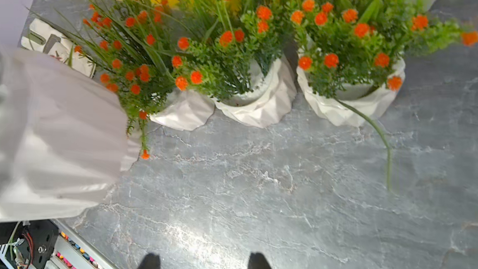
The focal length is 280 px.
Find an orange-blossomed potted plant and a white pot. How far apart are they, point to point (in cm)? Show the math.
Orange-blossomed potted plant: pixel (228, 62), depth ≈ 22.4 cm
White pot: pixel (376, 102), depth ≈ 23.2 cm
Difference across the image ≈ 12.8 cm
Depth difference = 23.2 − 22.4 = 0.8 cm
Straight-line distance = √(difference across the image² + depth difference²) = √(12.8² + 0.8²) = 12.8 cm
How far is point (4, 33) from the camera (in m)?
0.643
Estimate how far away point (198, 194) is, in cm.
36.6
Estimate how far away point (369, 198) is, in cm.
28.0
